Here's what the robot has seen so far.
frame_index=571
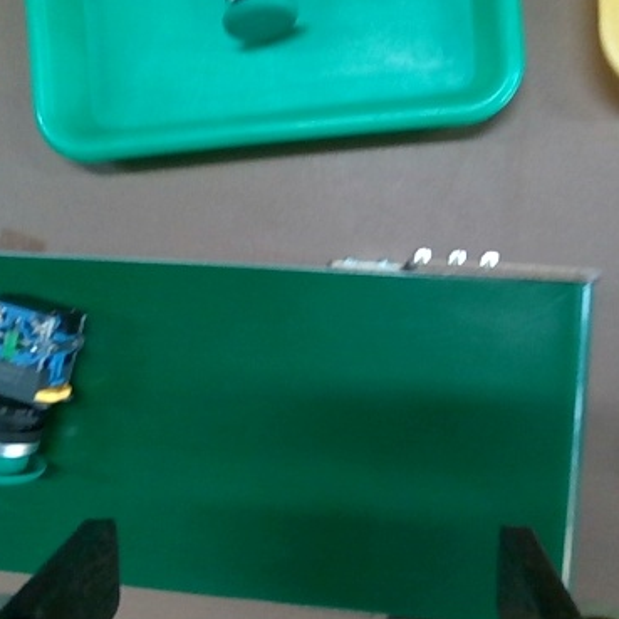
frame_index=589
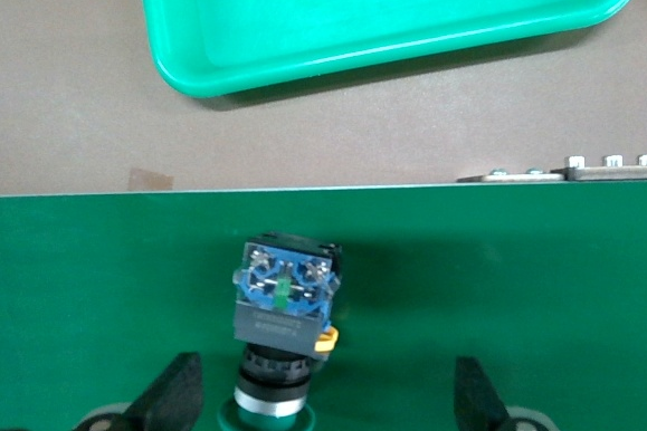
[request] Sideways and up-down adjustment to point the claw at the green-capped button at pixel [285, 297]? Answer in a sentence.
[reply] Move the gripper 0.6 in to the left and 1.1 in up.
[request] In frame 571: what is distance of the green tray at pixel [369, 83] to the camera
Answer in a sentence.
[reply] Its depth is about 13.4 in.
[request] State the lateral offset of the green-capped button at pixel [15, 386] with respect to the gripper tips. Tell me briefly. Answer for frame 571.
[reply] Estimate: 5.3 in to the left.
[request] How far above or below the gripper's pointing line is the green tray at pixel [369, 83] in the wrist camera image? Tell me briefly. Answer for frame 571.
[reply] Should be 6.1 in up.
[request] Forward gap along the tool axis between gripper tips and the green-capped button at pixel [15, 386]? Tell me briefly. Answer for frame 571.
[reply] 4.6 in more.
